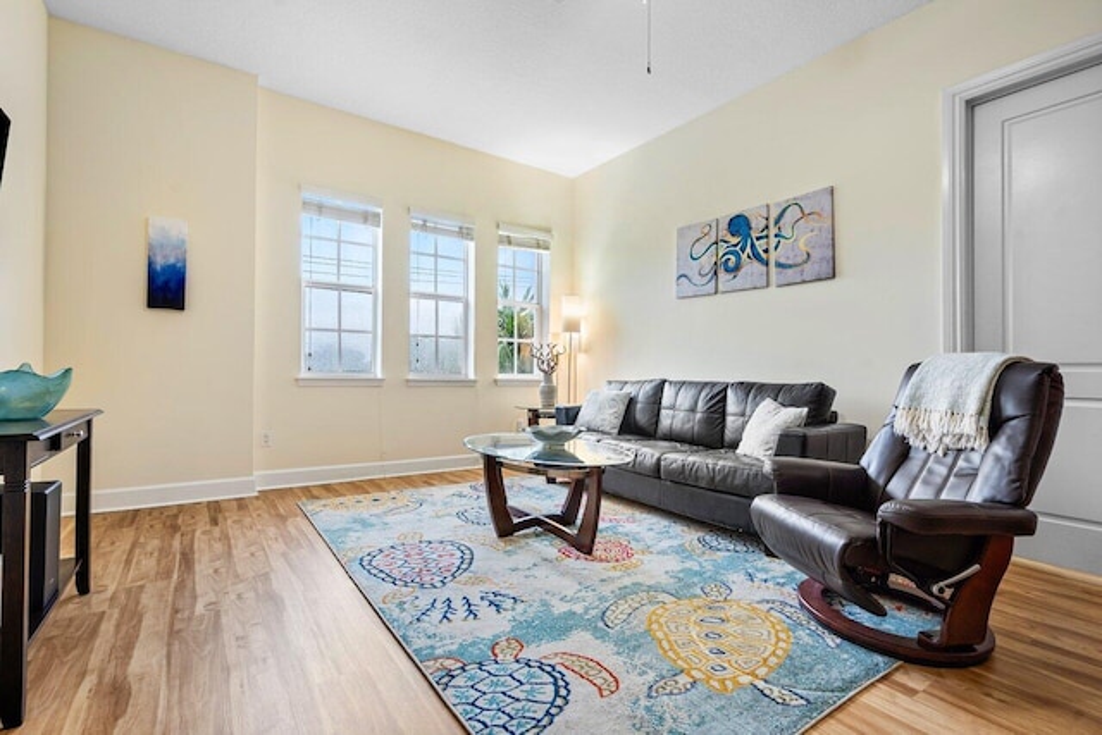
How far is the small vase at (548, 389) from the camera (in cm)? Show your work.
Opposite edges: (548, 373), (548, 410)
Physical span ≈ 35.4 cm
Span in pixels = 410 - 373 = 37 px
Focal length ≈ 530 px
Distance from the camera = focal length × physical span / span in pixels = 530 × 35.4 / 37 = 507.1 cm
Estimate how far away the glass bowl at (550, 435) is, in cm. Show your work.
Opposite edges: (527, 432), (580, 432)
Physical span ≈ 29.2 cm
Span in pixels = 580 - 527 = 53 px
Distance from the camera = focal length × physical span / span in pixels = 530 × 29.2 / 53 = 292.0 cm
